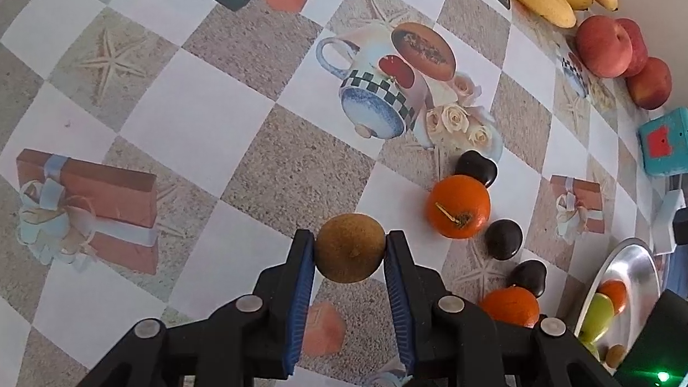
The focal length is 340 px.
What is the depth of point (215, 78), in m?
0.18
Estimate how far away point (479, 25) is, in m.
0.26
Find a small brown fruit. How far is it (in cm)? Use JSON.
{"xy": [350, 243], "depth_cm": 11.0}
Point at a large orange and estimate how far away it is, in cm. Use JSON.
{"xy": [457, 205], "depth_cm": 17.5}
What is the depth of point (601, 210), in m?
0.27
